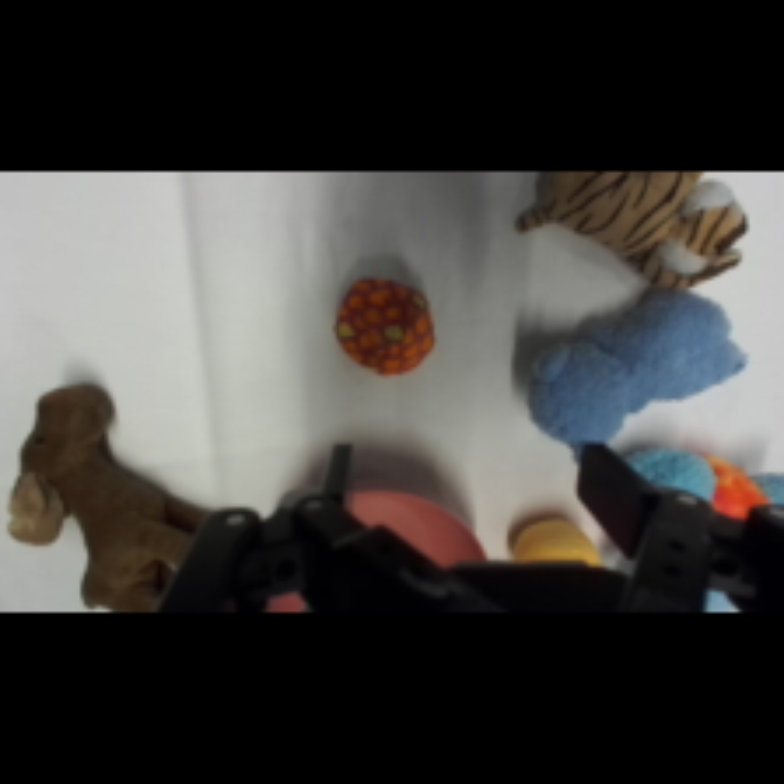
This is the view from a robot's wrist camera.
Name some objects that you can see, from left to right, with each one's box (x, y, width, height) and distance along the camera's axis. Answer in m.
- brown plush dog: [10, 385, 196, 227]; 0.312 m
- pink bowl: [270, 490, 216, 122]; 0.356 m
- orange patterned ball: [336, 280, 98, 94]; 0.280 m
- tiger plush toy: [518, 172, 231, 118]; 0.267 m
- blue plush toy: [528, 290, 218, 162]; 0.285 m
- blue and orange plush toy: [626, 448, 158, 74]; 0.311 m

